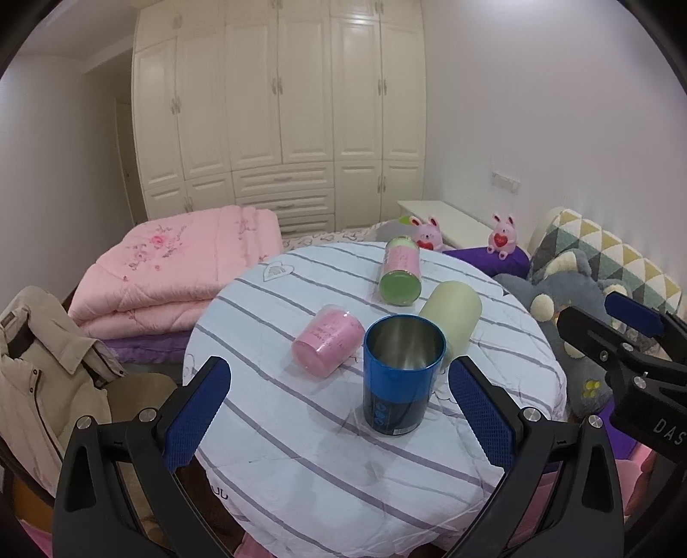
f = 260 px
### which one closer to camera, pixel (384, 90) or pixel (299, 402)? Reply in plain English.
Closer: pixel (299, 402)

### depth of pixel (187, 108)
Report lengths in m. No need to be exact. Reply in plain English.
The camera is 1.4 metres from pixel (187, 108).

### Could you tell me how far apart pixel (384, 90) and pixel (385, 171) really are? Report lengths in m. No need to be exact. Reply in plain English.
Looks like 0.7 metres.

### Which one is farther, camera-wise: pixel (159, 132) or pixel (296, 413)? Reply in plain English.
Pixel (159, 132) is the more distant one.

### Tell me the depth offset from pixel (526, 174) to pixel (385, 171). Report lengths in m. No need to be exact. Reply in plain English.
That's about 1.0 metres.

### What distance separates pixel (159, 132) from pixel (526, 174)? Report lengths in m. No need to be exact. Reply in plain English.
Just about 2.4 metres.

